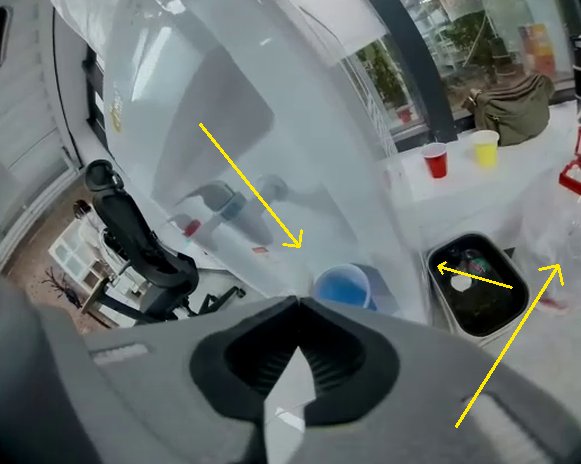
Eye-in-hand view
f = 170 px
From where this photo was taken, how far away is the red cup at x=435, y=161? 13.0 inches.
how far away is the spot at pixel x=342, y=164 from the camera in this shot 3.0 inches.
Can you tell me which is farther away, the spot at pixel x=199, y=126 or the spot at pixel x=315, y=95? The spot at pixel x=199, y=126.
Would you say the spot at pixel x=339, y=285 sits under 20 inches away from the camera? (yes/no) Yes.
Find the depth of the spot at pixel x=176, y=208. 9.1 inches.
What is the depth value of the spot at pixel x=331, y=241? 6.9 inches.
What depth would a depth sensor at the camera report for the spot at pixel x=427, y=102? 13.5 inches.
